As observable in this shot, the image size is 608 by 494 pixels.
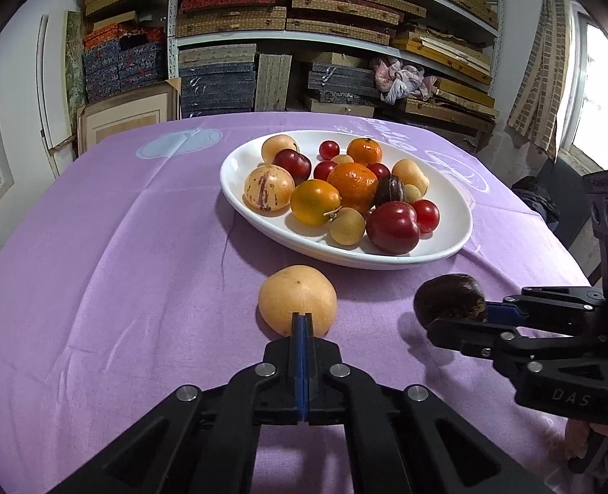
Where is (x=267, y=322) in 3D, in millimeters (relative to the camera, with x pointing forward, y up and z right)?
(142, -45, -22)

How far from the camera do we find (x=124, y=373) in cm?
10.9

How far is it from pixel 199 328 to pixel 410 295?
0.153 m

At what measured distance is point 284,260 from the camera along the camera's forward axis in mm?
193

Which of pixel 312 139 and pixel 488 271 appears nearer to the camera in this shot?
pixel 488 271

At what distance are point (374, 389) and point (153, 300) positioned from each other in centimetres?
15.5

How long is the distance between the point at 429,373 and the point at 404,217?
11.0cm

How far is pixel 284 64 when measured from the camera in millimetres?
1030

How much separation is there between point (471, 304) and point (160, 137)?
557 millimetres

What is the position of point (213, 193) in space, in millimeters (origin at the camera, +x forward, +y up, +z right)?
(258, 60, -99)

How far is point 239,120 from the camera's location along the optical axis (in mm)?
499

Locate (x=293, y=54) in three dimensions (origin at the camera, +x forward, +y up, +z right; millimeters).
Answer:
(1079, 1063, -56)

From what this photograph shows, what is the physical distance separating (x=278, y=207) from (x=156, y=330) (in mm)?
138

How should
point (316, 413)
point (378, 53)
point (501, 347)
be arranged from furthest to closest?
point (378, 53) > point (501, 347) > point (316, 413)

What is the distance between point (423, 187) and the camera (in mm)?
241

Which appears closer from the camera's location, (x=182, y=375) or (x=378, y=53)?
(x=182, y=375)

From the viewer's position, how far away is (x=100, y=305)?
140 mm

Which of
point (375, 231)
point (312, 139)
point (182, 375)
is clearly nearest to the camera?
point (182, 375)

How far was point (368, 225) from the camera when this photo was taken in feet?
0.610

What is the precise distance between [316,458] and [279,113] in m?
0.640

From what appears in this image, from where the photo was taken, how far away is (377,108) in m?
1.208

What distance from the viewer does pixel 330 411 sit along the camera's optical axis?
6.3cm

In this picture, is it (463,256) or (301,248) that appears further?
(463,256)
